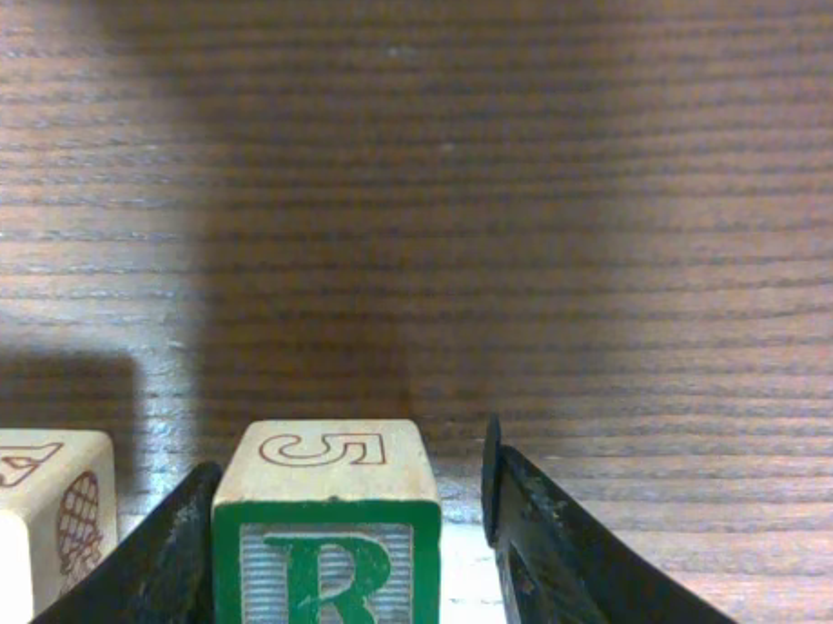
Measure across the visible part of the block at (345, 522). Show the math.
True size ≈ 2.9 cm
Edge pixels: (213, 522), (440, 522)
Apparent size = 440 - 213 = 227 px
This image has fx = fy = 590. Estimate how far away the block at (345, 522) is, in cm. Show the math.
Distance = focal length × true size / apparent size = 590 × 2.9 / 227 = 7.5 cm
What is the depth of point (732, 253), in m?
0.101
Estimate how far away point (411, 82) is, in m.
0.098
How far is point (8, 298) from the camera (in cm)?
10.2
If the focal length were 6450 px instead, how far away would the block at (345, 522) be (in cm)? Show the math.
Distance = focal length × true size / apparent size = 6450 × 2.9 / 227 = 82.4 cm
